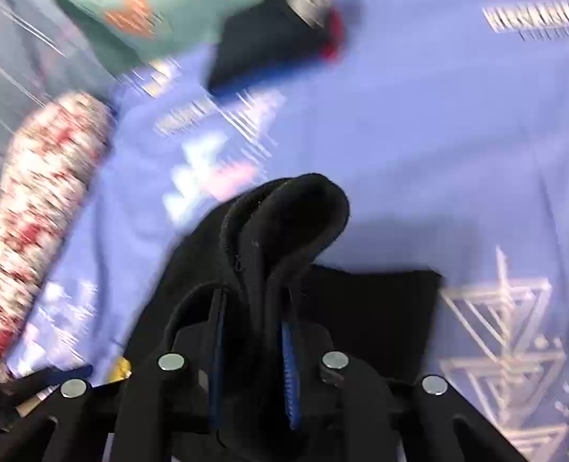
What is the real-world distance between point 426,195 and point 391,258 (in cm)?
6.7

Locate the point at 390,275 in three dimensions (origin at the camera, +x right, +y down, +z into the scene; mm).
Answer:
(75, 32, 221)

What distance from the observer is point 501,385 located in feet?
0.535

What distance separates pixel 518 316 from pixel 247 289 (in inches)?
7.72

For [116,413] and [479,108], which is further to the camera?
[479,108]

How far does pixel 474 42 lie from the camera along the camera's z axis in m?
0.310

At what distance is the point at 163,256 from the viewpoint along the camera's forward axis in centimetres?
42.0

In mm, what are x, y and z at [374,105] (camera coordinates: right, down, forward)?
(108, -146, 354)

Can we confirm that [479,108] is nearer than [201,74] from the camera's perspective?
Yes

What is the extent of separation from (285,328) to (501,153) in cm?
26.9

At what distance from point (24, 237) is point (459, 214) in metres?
0.824

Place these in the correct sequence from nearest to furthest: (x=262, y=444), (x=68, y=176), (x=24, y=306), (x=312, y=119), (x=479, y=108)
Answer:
1. (x=262, y=444)
2. (x=479, y=108)
3. (x=312, y=119)
4. (x=24, y=306)
5. (x=68, y=176)

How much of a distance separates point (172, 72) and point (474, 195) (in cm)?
70.8

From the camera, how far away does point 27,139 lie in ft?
2.372

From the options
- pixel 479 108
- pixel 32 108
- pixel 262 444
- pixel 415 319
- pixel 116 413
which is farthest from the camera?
pixel 32 108

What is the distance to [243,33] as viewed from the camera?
0.439 metres

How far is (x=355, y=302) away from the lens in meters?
0.223

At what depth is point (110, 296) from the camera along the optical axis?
44.1 centimetres

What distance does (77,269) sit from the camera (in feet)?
1.807

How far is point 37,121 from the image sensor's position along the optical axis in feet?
2.332

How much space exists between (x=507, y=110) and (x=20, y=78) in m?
1.265

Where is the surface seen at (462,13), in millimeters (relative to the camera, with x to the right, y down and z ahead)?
(259, -297, 330)
